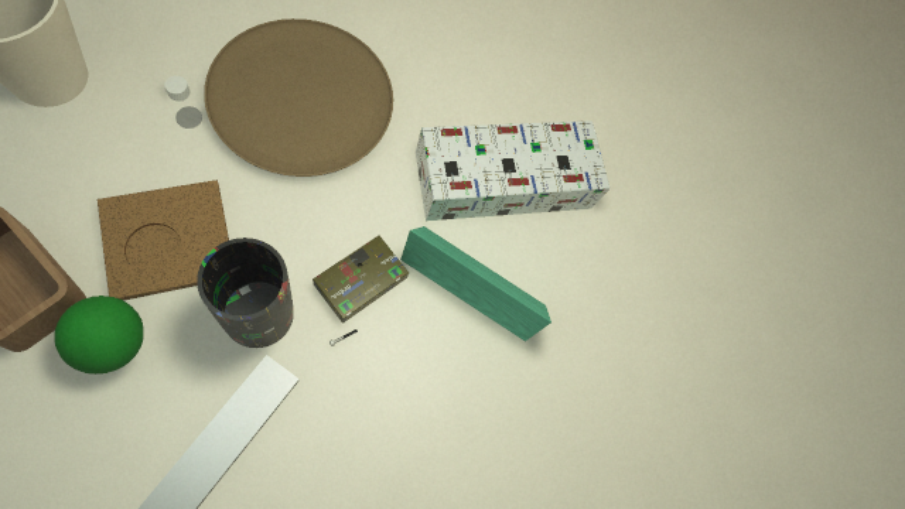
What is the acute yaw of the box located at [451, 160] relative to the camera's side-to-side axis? about 9°
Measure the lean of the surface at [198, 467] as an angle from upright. about 90°
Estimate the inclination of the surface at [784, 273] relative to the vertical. about 90°
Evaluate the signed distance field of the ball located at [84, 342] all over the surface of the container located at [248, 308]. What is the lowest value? about 2.0 inches
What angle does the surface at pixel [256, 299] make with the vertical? about 90°
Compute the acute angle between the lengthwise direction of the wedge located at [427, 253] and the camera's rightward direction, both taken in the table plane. about 32°
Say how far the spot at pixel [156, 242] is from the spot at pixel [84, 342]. about 4.3 inches
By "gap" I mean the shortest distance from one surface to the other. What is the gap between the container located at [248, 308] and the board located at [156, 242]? about 0.3 inches
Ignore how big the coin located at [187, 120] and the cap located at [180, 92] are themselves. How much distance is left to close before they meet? about 0.3 inches
